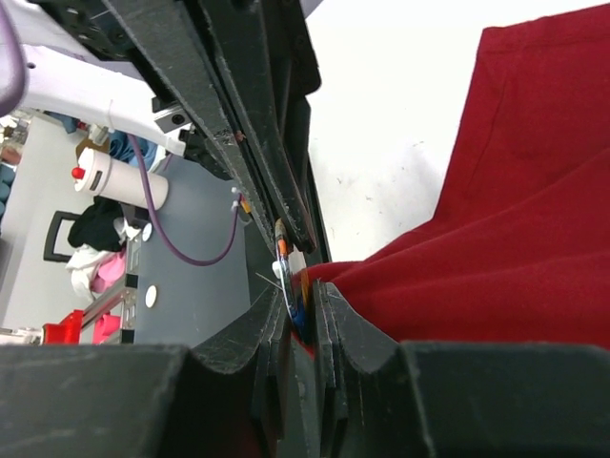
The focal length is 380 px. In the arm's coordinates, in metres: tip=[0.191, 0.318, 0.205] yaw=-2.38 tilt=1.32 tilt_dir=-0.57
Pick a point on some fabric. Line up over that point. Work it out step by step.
Fabric: at (507, 264)
Where the gripper would land: (481, 319)
Offset right in the image ≈ 0.032 m
Offset up in the image ≈ 0.033 m
Image right, in the arm's axes = (cos(yaw), sin(yaw)) = (cos(-2.38), sin(-2.38)) = (-0.724, -0.690)
Image up, in the arm's axes = (-sin(yaw), cos(yaw)) = (0.690, -0.724)
Move = offset right × image right + offset up × image up = 0.032 × (-0.724, -0.690) + 0.033 × (0.690, -0.724) = (0.000, -0.046) m
New position = tip + move = (0.191, 0.318) + (0.000, -0.046) = (0.191, 0.272) m
Length of the move = √(0.000² + (-0.046)²) = 0.046 m
Lined up before moving (within 0.02 m)? 0.046 ≥ 0.02, so no
